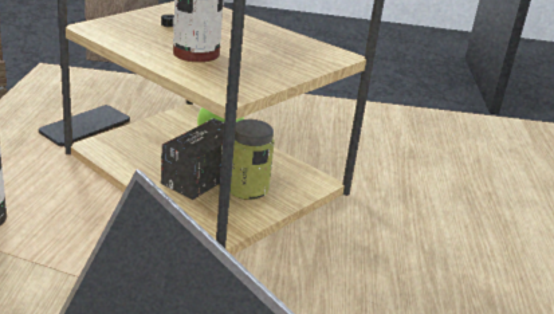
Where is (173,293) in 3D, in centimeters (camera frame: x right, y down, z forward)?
(-9.8, 13.0, 63.4)

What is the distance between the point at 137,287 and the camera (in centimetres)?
66.6

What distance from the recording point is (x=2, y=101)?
1232mm

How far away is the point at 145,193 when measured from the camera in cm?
69.5

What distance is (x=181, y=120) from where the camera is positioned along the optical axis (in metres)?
1.201

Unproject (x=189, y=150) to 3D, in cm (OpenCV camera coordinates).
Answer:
(-12.6, -0.8, 96.4)

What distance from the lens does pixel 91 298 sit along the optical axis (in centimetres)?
70.6

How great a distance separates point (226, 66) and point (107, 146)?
0.308m

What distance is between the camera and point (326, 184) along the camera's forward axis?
3.481ft

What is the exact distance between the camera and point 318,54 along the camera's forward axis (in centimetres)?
96.3

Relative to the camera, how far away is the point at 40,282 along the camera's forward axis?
0.811m

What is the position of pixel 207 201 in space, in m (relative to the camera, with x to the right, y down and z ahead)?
(-0.102, 0.066, 0.980)

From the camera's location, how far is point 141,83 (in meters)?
1.365
